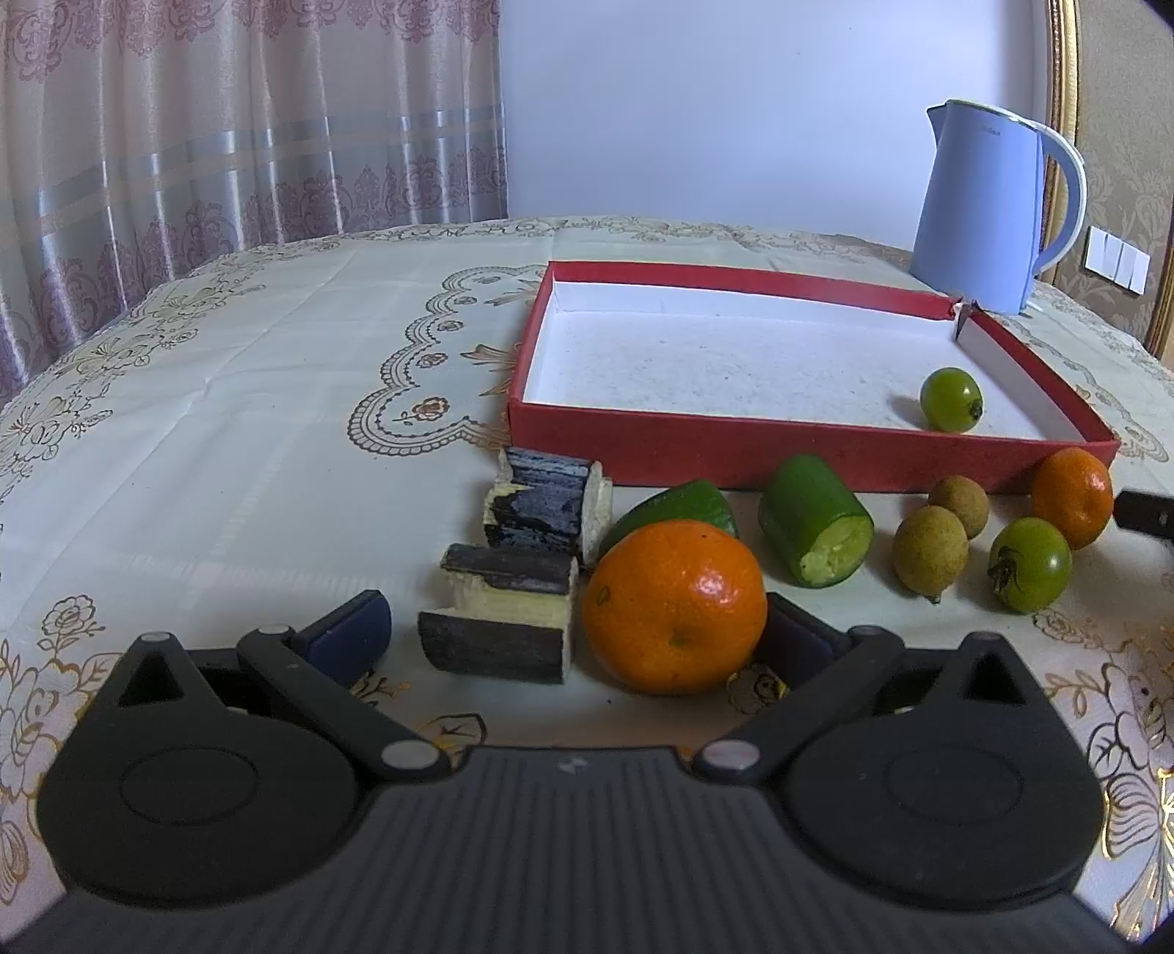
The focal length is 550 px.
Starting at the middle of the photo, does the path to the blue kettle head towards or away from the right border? towards
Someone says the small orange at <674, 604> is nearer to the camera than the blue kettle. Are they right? yes
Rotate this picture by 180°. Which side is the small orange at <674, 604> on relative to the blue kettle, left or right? right
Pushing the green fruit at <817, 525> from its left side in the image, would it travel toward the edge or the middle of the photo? the edge
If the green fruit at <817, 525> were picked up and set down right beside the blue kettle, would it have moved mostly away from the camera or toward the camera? away from the camera
